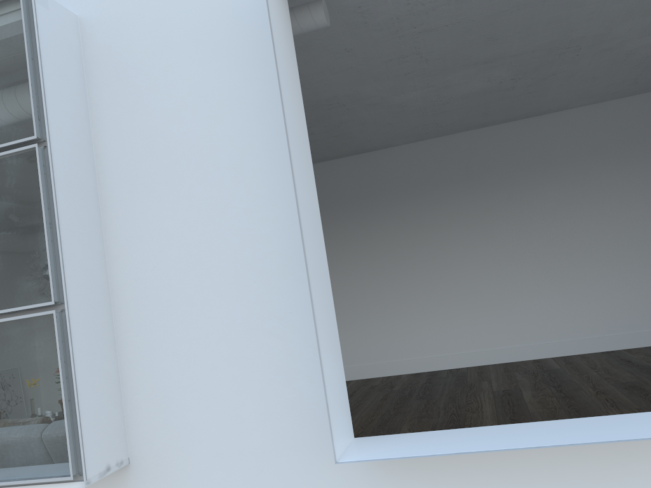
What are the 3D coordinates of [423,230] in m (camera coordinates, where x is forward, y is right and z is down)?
(7.96, 1.39, -0.19)

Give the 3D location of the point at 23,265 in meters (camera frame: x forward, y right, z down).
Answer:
(19.80, -10.59, 0.77)

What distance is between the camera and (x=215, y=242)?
2.76 metres

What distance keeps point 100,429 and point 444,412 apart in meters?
3.49

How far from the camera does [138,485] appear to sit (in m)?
2.80

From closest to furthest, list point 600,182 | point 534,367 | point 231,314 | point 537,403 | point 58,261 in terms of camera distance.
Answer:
1. point 231,314
2. point 537,403
3. point 534,367
4. point 600,182
5. point 58,261

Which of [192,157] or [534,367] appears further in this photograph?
[534,367]

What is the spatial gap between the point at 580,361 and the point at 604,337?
2.39 ft

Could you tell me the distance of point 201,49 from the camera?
9.32 feet

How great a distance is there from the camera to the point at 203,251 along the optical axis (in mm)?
2781

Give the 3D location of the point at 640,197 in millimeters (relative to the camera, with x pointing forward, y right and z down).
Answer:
(7278, 4067, -603)

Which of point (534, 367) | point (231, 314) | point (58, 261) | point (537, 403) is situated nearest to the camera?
point (231, 314)

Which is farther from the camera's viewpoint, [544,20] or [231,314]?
[544,20]

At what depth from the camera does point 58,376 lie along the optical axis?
18395 mm

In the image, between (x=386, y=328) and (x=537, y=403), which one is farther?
(x=386, y=328)

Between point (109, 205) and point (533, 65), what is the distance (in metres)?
4.54

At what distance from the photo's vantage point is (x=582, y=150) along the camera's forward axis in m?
7.49

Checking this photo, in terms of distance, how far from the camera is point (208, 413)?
8.95 feet

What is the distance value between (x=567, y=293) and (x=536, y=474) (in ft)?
18.4

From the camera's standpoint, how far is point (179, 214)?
2.82 m

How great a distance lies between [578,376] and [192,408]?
4.70m

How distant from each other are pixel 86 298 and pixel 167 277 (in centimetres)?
39

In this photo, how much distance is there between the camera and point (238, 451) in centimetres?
268
